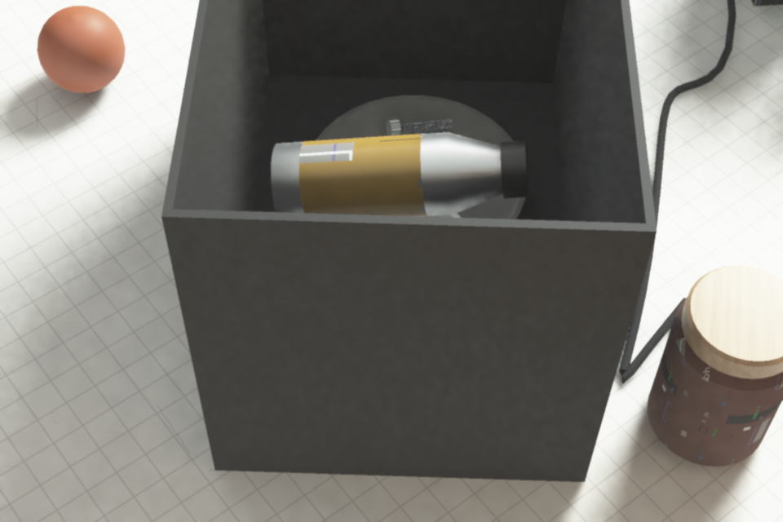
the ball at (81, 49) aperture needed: 0.055 meters
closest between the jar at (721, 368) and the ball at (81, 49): the jar
